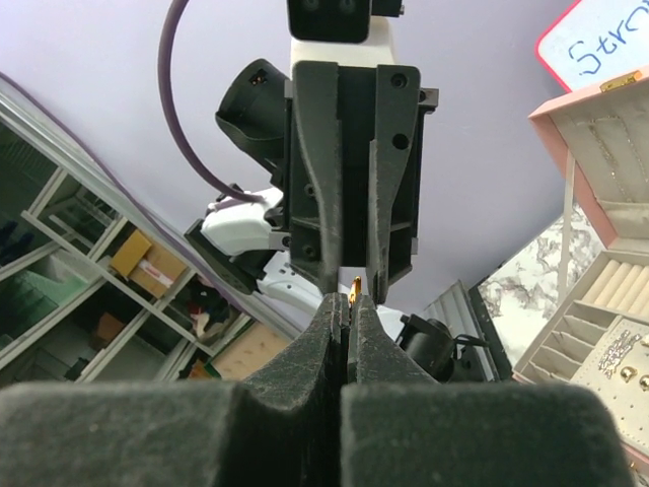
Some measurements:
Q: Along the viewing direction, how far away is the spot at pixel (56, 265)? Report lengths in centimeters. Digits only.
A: 267.9
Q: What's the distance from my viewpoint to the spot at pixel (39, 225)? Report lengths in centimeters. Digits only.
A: 254.6
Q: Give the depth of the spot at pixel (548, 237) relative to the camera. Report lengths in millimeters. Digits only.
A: 689
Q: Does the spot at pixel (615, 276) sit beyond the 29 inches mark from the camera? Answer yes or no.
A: no
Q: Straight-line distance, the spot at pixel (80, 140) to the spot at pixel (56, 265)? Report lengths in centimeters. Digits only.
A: 221.1
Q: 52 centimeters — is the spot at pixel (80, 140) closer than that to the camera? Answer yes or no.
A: no
